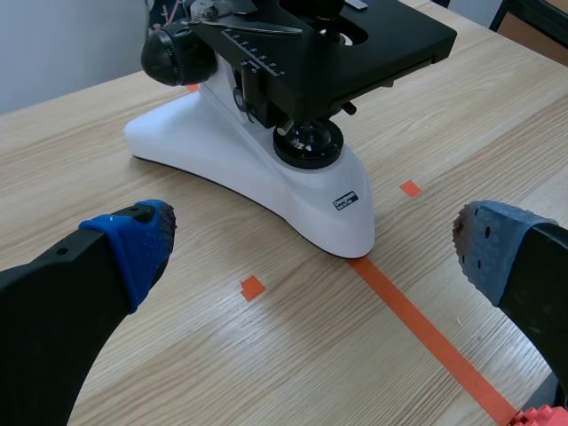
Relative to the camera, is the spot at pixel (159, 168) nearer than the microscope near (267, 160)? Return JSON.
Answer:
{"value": false}
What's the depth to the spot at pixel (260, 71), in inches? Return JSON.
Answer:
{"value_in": 8.2}
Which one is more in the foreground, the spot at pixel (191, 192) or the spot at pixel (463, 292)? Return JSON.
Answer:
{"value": "spot at pixel (463, 292)"}
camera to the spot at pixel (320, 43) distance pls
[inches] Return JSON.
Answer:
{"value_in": 8.6}
